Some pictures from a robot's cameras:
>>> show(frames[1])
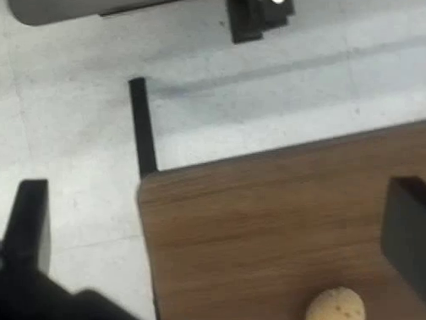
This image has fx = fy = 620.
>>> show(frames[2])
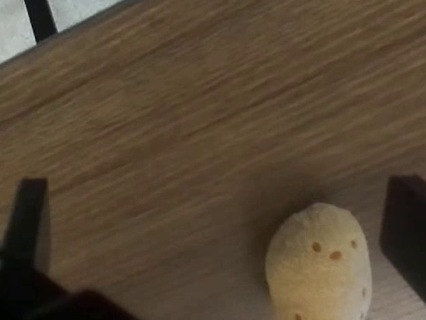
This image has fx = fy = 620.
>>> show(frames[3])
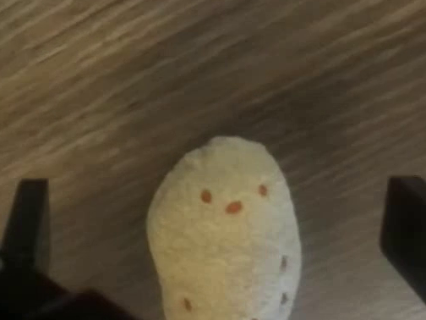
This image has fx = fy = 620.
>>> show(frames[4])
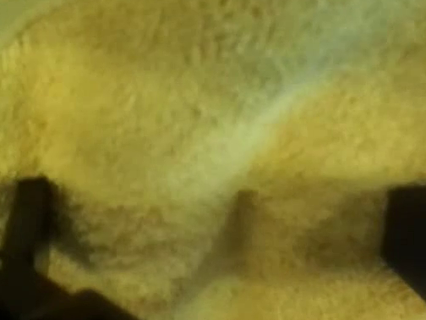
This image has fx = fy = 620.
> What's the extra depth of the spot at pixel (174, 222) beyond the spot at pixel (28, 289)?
0.036 m
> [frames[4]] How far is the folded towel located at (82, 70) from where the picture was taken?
0.127 m
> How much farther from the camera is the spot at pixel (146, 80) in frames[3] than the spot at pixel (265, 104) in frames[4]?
0.053 m
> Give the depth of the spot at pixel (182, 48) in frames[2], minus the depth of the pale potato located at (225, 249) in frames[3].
0.087 m
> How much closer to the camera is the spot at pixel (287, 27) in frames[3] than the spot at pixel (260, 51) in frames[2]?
0.072 m
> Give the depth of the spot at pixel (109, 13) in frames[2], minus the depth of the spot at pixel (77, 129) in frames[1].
-0.938 m
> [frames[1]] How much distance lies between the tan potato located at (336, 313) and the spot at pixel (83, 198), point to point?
0.811 m
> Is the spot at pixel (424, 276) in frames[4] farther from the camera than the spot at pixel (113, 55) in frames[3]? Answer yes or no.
no
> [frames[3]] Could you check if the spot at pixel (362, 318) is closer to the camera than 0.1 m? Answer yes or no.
no
